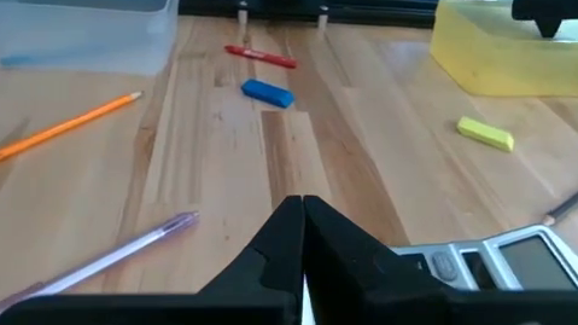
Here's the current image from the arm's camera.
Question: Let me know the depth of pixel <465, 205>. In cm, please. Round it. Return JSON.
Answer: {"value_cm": 29}

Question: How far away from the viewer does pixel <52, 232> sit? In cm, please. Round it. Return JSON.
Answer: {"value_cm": 23}

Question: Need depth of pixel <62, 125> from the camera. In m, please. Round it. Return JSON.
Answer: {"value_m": 0.29}

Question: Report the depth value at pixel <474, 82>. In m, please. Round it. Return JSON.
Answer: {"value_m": 0.42}

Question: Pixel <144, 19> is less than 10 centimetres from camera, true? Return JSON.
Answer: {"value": false}

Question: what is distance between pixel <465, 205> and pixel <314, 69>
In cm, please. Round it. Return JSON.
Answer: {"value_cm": 21}

